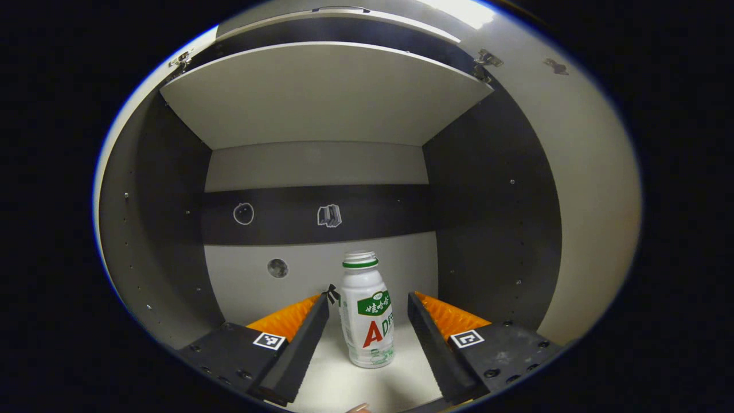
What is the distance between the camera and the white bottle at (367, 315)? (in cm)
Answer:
The camera is 17.0 centimetres from the white bottle at (367, 315).
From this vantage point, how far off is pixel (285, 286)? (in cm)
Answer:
Around 28.9 centimetres.
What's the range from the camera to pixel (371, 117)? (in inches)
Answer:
Its depth is about 11.3 inches.
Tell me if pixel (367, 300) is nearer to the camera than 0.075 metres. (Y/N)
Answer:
N.
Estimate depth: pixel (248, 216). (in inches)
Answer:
Its depth is about 11.6 inches.
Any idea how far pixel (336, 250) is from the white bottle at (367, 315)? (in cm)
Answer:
Best guess: 16.9 centimetres.
